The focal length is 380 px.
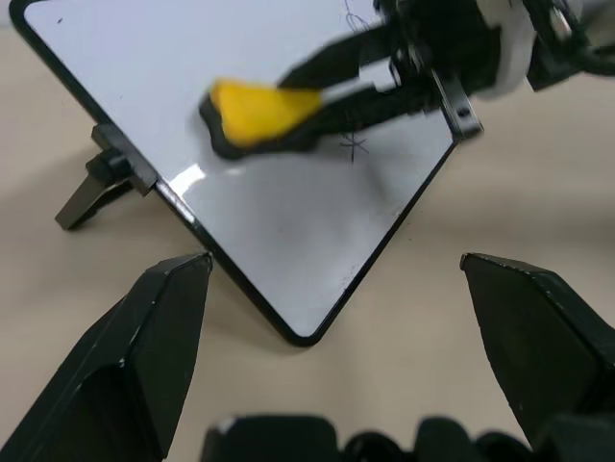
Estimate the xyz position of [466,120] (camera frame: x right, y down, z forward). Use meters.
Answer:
(0.073, -0.053, 0.173)

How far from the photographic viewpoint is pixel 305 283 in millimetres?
195

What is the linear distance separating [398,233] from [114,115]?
0.588ft

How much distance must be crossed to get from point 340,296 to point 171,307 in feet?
0.464

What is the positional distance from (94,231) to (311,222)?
126mm

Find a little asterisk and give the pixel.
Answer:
(356, 144)

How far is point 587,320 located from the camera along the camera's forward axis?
2.58 inches

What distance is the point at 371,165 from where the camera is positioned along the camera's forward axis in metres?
0.238

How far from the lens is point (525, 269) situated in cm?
8.0

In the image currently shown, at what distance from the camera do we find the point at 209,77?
0.618ft

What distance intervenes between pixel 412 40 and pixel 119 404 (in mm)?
181

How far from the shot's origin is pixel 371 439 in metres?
0.060

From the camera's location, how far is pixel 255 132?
0.183 meters

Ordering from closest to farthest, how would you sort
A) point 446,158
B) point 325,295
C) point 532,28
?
1. point 532,28
2. point 325,295
3. point 446,158

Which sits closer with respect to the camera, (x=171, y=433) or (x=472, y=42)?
(x=171, y=433)

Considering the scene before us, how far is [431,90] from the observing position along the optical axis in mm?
178

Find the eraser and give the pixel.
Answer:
(259, 115)

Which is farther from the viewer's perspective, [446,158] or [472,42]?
[446,158]

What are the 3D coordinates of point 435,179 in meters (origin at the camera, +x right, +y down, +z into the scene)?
(0.098, -0.043, 0.288)
